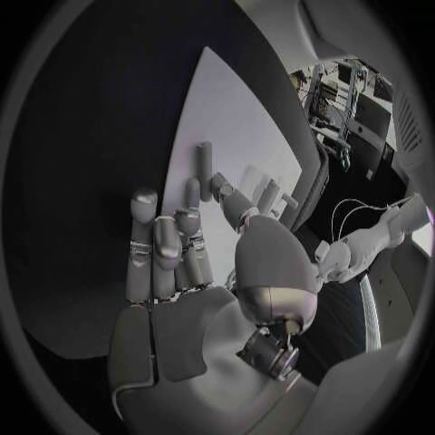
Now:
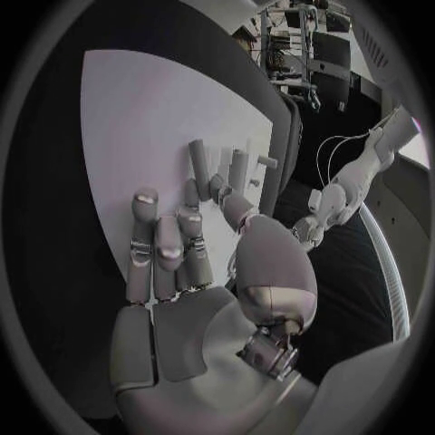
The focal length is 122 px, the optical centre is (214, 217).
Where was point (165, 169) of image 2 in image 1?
[217, 171]
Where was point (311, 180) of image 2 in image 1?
[322, 233]
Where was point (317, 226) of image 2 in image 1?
[318, 275]
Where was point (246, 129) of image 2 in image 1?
[282, 166]
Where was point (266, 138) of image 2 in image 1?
[294, 179]
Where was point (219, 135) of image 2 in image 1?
[261, 163]
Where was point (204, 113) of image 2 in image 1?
[256, 142]
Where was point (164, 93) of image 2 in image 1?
[235, 114]
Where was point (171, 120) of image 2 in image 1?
[234, 136]
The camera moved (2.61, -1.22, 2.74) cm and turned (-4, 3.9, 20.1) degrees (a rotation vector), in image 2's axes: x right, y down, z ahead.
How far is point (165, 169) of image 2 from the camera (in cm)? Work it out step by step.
Same point in image 1: (217, 171)
Lens distortion: too large to triangulate
Estimated depth ~ 11.1 cm
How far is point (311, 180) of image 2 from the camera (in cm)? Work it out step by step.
Same point in image 1: (322, 233)
Lens distortion: too large to triangulate
Estimated depth ~ 198.8 cm
